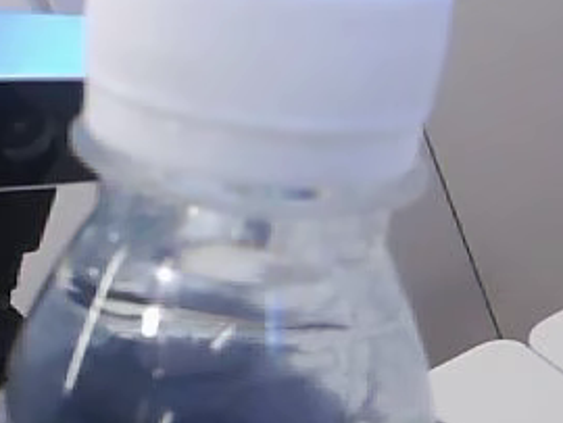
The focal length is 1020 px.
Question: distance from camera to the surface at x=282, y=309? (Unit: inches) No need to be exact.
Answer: About 4in.

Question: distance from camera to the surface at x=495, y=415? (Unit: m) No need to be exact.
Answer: Looks like 0.84m.

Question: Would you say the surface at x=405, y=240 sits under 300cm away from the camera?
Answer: Yes

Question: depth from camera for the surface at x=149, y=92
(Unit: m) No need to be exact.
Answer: Roughly 0.09m from the viewpoint.

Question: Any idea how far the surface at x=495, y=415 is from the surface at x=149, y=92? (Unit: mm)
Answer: Close to 796mm.

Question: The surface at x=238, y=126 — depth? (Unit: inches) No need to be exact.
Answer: That's 3in.

